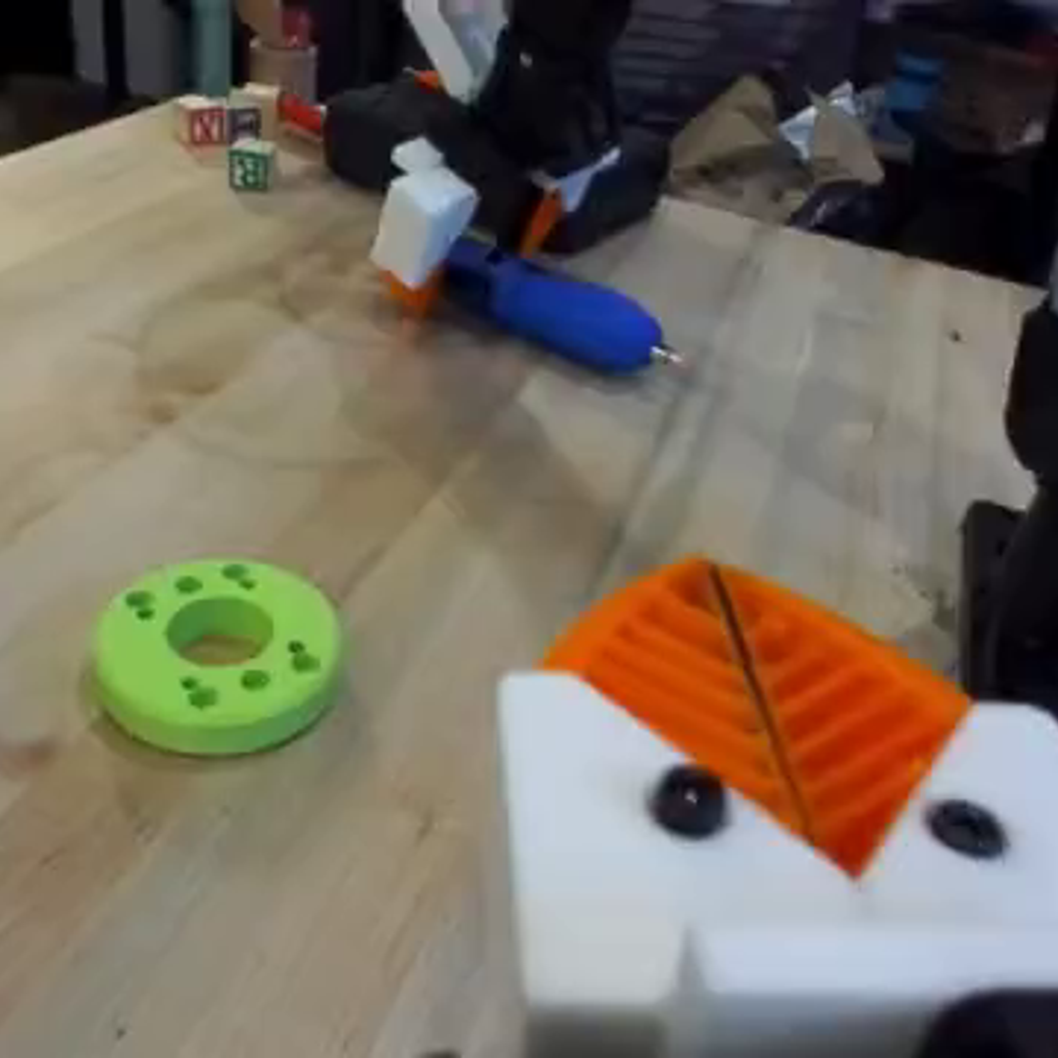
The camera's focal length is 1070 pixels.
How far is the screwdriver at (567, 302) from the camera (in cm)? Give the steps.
Actual size: about 4.2 cm
Opposite edges: (546, 345), (579, 279)
Apparent size = sqrt((579 - 546)^2 + (345 - 279)^2) = 74 px
Depth = focal length * actual size / apparent size = 1070 * 4.2 / 74 = 60.7 cm
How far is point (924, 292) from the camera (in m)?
0.823
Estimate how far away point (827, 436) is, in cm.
61.1
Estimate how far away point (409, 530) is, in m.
0.485
